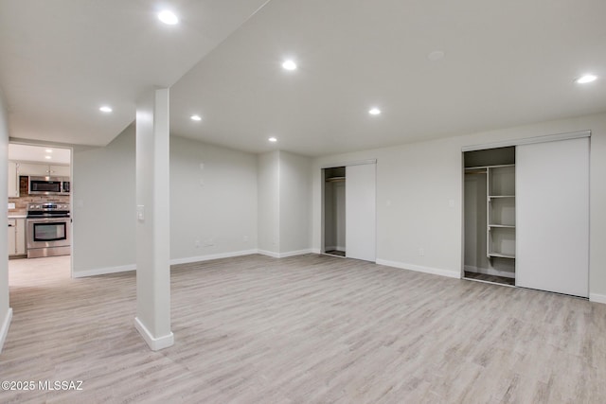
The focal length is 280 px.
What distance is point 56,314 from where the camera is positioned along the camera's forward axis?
3070mm

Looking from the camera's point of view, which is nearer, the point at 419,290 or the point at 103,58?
the point at 103,58

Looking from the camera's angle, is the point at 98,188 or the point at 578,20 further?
the point at 98,188

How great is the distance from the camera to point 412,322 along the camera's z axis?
2943mm

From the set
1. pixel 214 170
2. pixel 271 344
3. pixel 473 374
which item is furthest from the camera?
pixel 214 170

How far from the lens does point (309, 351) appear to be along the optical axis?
2.35 m

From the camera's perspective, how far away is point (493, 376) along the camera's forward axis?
2.04 m

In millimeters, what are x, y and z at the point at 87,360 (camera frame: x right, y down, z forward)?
(-1683, 1243, 2189)

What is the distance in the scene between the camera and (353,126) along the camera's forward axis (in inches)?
171

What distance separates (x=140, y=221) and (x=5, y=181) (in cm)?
137

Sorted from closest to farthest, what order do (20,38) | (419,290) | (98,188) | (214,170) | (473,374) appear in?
1. (20,38)
2. (473,374)
3. (419,290)
4. (98,188)
5. (214,170)

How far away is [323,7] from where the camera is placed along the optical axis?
5.67 ft

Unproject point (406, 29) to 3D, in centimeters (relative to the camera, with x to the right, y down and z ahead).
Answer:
(72, -120, 195)

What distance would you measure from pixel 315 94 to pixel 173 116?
223 cm

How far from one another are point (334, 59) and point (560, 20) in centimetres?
151

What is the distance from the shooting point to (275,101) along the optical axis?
3.38 metres

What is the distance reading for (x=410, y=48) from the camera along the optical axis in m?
2.19

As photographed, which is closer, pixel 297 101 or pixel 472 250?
pixel 297 101

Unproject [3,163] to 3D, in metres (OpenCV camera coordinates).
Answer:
(-2.78, -0.36, 2.60)

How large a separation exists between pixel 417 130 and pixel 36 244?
26.8ft

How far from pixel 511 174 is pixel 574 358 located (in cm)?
336

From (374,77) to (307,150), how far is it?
3682 millimetres

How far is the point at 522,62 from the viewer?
238 centimetres
